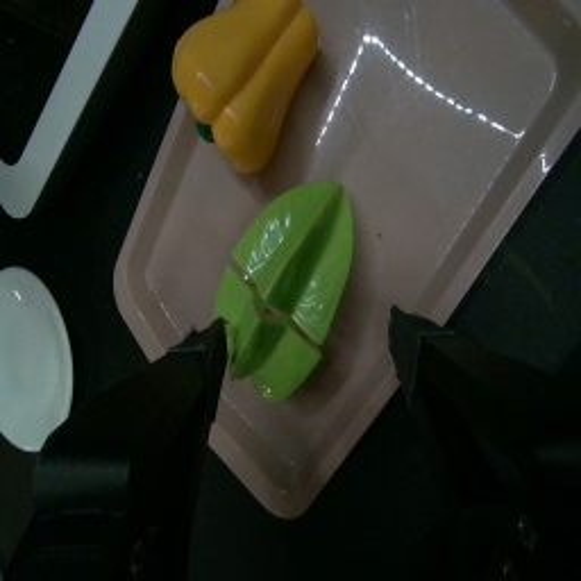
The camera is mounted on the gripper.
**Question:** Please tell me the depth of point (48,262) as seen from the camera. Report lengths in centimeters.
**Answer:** It's 24.3 cm away.

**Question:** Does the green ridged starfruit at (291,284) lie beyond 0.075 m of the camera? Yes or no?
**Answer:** yes

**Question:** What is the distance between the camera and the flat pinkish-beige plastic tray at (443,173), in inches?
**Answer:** 5.9 in.

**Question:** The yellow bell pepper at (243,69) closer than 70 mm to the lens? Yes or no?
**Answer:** no

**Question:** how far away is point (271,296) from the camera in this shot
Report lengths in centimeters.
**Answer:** It's 14.3 cm away.

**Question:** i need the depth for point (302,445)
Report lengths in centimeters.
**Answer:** Close to 18.6 cm.

